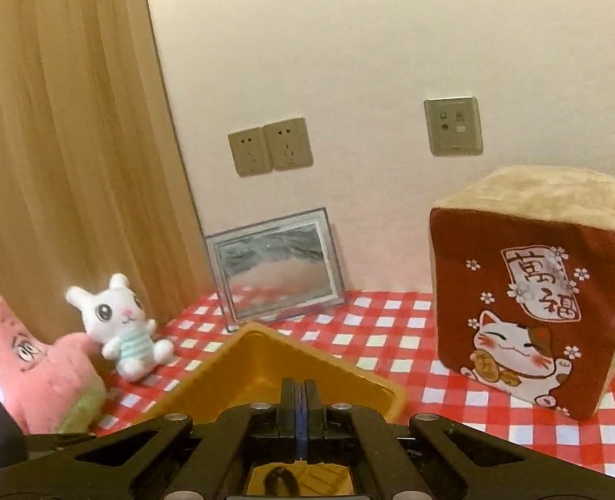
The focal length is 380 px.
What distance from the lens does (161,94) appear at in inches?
29.86

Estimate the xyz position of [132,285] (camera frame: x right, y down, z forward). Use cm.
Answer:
(-33.5, 6.2, 69.4)

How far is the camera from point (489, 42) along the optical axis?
1.583 ft

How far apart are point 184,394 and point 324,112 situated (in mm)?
502

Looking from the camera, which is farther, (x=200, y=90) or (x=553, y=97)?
(x=200, y=90)

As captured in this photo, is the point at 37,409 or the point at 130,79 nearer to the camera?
the point at 37,409

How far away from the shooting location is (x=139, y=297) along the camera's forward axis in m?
0.707

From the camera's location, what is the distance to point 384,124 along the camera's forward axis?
2.011 feet

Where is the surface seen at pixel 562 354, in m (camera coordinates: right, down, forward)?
(0.267, 0.100, 0.333)

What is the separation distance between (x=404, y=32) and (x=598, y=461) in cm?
63.0

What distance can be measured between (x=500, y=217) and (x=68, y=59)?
719 mm

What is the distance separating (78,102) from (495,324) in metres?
0.736

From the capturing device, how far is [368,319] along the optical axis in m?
0.640

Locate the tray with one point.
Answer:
[257, 367]

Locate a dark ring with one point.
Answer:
(274,479)

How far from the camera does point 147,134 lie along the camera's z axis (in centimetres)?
73.2

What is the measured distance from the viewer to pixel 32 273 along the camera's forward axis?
0.509 metres

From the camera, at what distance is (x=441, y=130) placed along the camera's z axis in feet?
1.876

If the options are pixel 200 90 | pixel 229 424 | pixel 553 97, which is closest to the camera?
pixel 229 424
